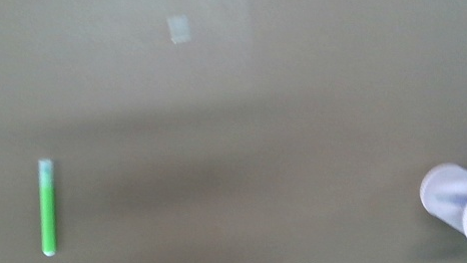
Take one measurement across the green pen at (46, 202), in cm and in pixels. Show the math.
Actual span: about 13.8 cm
Endpoints: (45, 158), (49, 256)
Apparent span = sqrt((49 - 45)^2 + (256 - 158)^2) = 98 px
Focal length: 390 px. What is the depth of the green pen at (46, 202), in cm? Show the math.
Distance from the camera = focal length * actual span / apparent span = 390 * 13.8 / 98 = 54.9 cm
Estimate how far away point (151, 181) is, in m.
0.535
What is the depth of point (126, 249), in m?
0.553
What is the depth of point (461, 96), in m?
0.560
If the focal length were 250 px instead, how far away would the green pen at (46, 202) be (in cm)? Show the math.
Distance from the camera = focal length * actual span / apparent span = 250 * 13.8 / 98 = 35.2 cm
